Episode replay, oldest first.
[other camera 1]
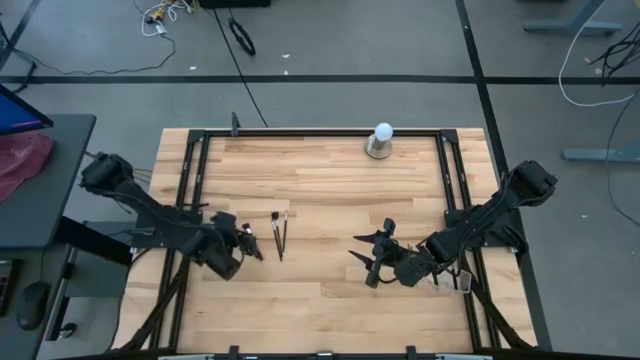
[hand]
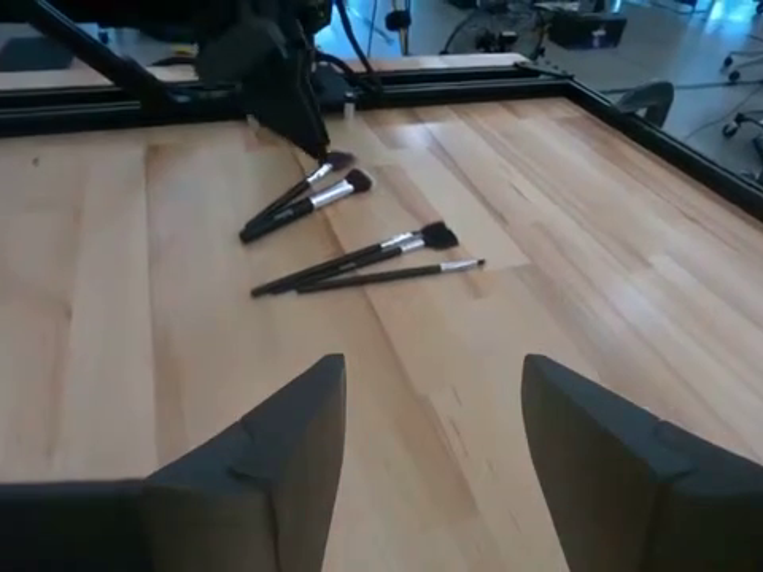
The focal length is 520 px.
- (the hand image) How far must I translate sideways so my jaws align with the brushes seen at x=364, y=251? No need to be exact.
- left by 3 cm
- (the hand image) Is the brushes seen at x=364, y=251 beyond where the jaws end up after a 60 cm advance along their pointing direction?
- no
